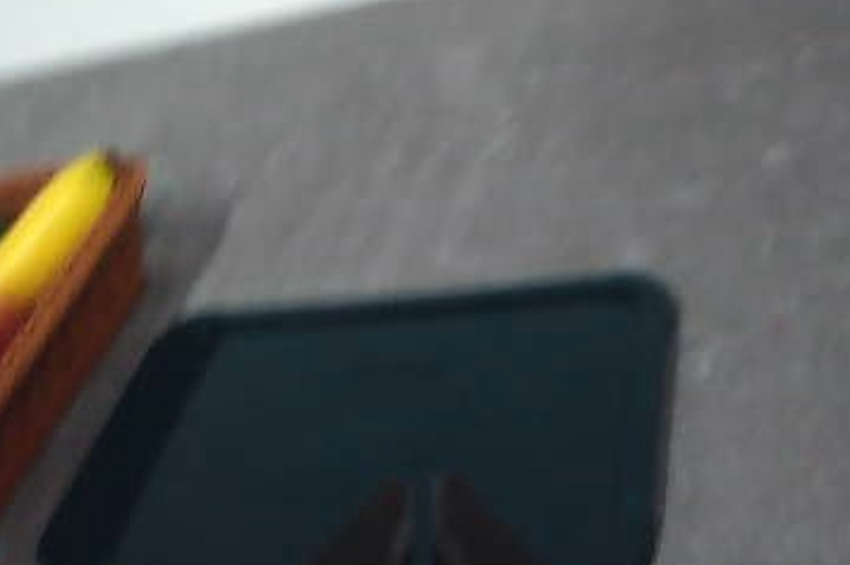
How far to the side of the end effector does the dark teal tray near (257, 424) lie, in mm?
left by 73 millimeters
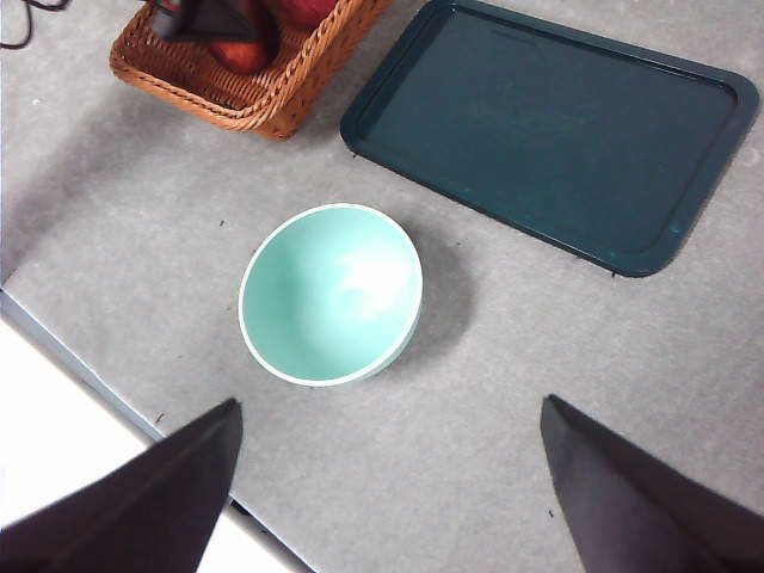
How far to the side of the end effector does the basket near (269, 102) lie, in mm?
left by 89 millimeters
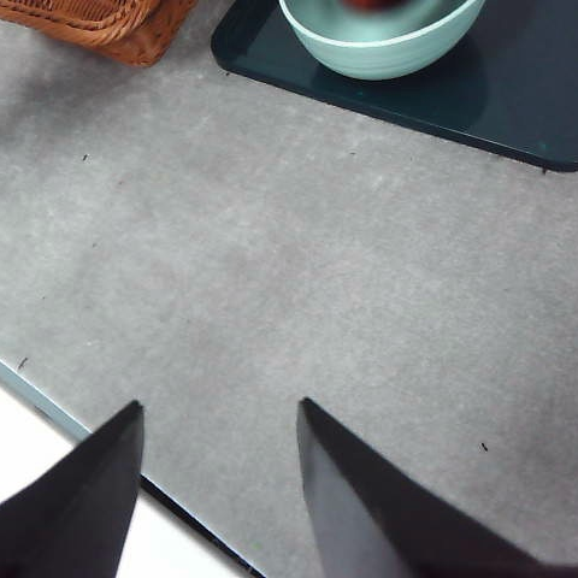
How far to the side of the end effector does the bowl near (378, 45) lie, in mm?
right by 82 millimeters
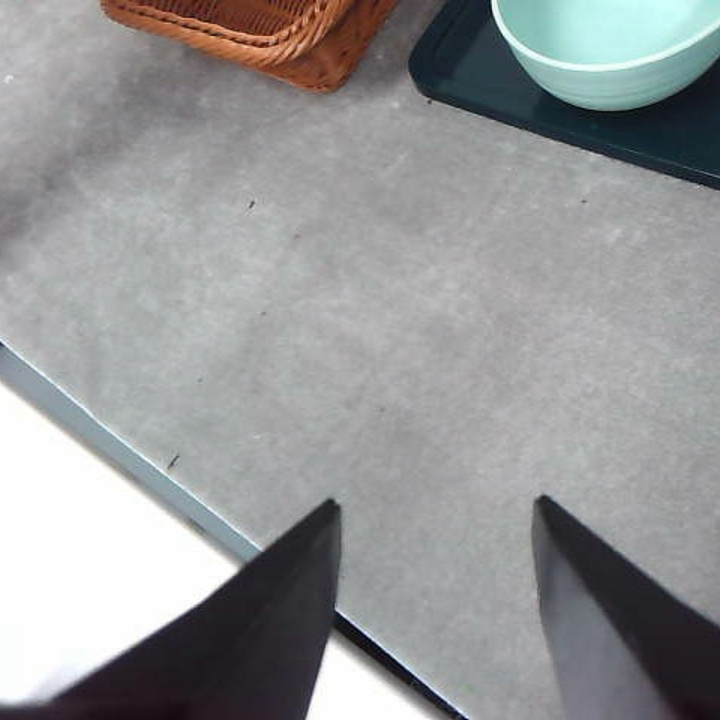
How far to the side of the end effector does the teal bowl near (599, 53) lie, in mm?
right by 88 millimeters
